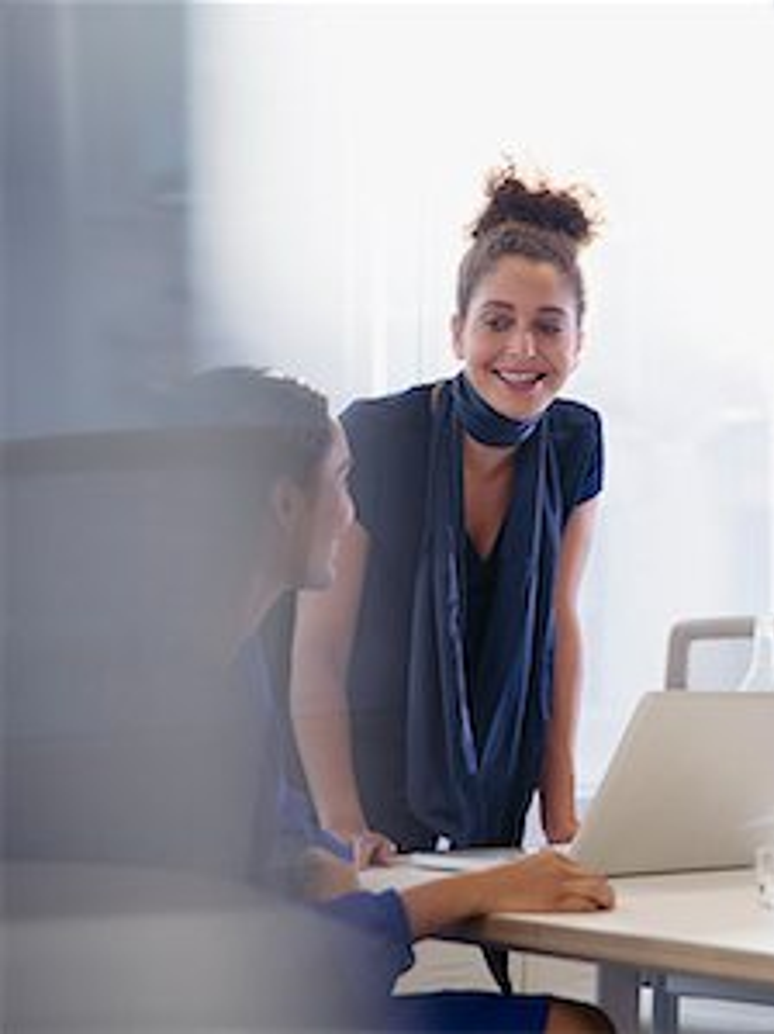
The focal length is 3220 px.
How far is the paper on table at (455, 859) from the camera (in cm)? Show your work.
Opposite edges: (401, 861), (525, 854)
Actual size ≈ 13.4 cm
Size in the image = sqrt((525 - 401)^2 + (861 - 854)^2) = 124 px
Depth = focal length * actual size / size in the image = 3220 * 13.4 / 124 = 348.0 cm
